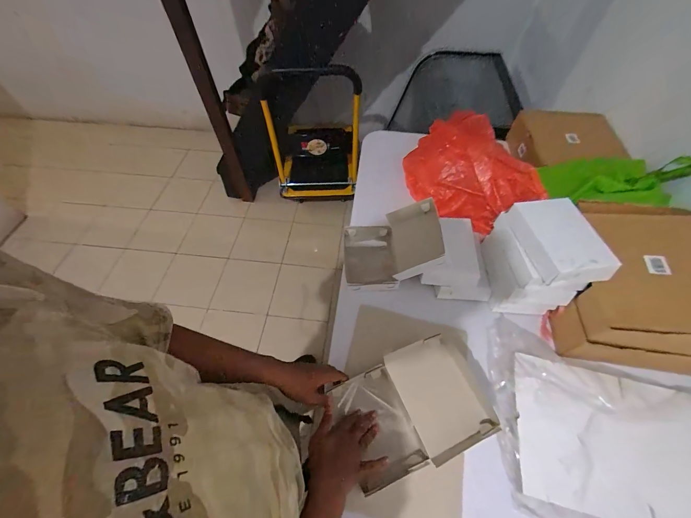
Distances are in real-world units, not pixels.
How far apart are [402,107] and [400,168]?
0.990 metres

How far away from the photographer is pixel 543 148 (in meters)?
0.860

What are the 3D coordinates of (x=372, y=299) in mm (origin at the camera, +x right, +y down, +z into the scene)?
(62, 92, 674)

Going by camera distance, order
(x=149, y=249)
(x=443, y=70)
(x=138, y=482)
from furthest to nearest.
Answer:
(x=149, y=249) > (x=443, y=70) > (x=138, y=482)

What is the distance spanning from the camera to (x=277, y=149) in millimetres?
1534

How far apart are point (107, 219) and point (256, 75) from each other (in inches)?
43.65

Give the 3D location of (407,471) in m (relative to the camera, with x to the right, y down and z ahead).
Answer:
(0.098, 0.338, 0.467)

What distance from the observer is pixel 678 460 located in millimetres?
480

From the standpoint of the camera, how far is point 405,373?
544mm

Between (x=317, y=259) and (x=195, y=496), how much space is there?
1.285 meters

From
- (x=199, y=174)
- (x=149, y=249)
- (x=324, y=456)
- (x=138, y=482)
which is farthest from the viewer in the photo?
(x=199, y=174)

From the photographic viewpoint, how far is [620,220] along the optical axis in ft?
1.908

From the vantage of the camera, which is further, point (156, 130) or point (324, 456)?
point (156, 130)

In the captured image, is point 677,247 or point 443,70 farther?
point 443,70

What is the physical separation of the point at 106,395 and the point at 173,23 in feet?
3.957

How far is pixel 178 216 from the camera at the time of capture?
1.613 meters

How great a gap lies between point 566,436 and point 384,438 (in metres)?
0.315

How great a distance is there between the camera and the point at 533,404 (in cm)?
53.9

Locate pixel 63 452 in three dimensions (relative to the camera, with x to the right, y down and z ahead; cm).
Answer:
(-14.0, 9.6, 14.6)

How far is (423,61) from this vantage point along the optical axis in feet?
4.600

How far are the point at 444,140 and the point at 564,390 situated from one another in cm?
60.9

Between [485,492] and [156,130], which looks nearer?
[485,492]

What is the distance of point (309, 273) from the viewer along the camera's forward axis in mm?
1469
